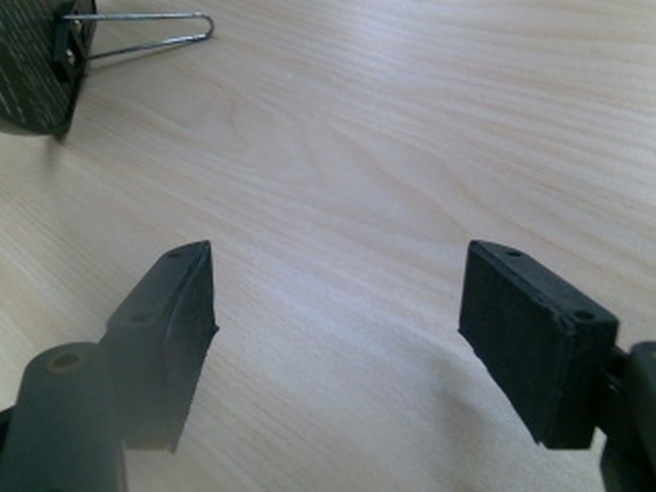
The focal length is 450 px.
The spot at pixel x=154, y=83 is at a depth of 21.7 centimeters.
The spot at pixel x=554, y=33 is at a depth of 20.1 centimeters.
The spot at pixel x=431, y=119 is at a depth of 18.2 centimeters.
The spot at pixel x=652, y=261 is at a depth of 14.2 centimeters.
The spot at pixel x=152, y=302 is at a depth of 7.3 centimeters.
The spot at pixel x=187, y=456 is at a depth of 12.4 centimeters.
